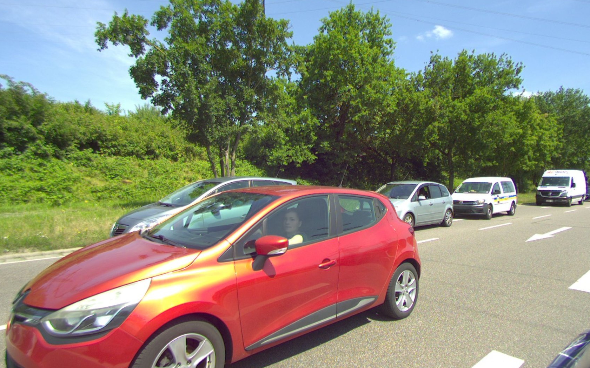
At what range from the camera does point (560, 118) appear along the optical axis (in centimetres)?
4515

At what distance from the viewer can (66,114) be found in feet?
57.7

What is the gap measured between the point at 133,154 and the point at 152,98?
1114 centimetres

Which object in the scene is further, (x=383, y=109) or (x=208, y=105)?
(x=383, y=109)

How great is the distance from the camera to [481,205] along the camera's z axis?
1463 centimetres

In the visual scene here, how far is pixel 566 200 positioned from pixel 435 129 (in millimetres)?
10998

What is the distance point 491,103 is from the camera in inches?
873

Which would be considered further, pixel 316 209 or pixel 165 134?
pixel 165 134

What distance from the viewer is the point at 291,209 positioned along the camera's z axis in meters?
3.36

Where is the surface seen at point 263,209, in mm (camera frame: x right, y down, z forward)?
(-252, 198, 2788)

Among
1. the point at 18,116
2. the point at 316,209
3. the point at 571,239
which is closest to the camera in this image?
the point at 316,209

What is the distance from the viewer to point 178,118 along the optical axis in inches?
471

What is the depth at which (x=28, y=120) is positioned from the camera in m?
16.4

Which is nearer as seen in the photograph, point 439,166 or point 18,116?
point 18,116

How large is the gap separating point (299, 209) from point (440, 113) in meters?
21.9

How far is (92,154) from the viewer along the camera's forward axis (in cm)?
1878

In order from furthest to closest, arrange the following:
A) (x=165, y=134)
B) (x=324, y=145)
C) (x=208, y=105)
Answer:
(x=324, y=145) → (x=165, y=134) → (x=208, y=105)

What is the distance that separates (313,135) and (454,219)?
48.1 ft

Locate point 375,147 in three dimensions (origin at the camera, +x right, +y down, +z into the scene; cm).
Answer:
(824, -367, 3580)

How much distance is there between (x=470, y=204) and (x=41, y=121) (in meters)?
20.3

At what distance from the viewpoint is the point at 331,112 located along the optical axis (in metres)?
25.5

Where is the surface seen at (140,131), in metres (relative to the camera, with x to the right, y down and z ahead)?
(-9.97, -3.28, 22.37)

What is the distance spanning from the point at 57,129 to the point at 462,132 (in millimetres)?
23994
